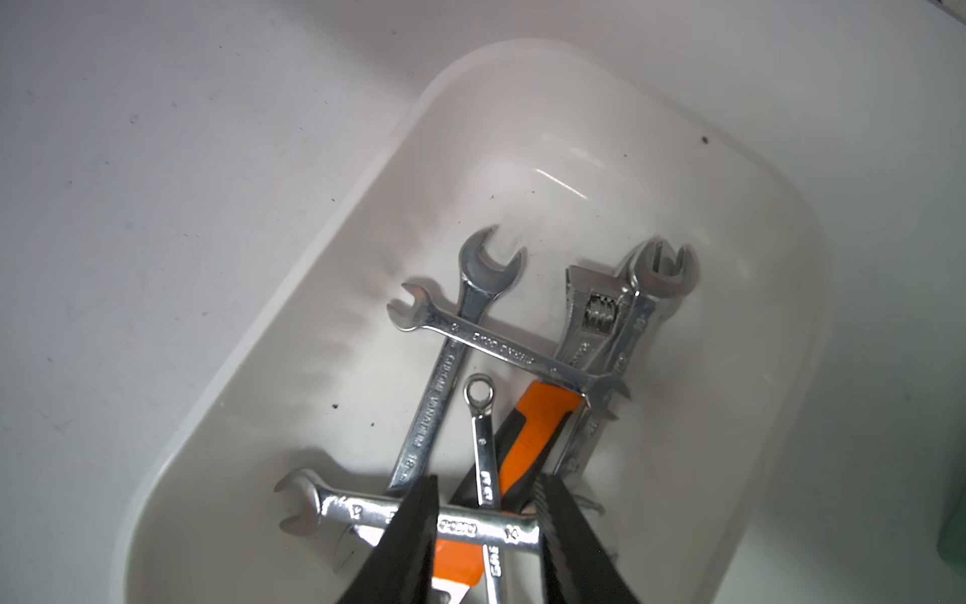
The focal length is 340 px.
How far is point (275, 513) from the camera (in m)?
0.16
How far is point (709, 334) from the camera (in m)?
0.17
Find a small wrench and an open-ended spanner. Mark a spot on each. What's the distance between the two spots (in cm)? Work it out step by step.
Small wrench: pixel (595, 386), depth ≈ 15.7 cm
Open-ended spanner: pixel (481, 527), depth ≈ 14.7 cm
Offset across the image ≈ 7.6 cm
Depth offset = 15.7 − 14.7 = 1.0 cm
Distance = √(offset across the image² + depth offset²) = √(7.6² + 1.0²) = 7.7 cm
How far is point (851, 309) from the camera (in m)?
0.18
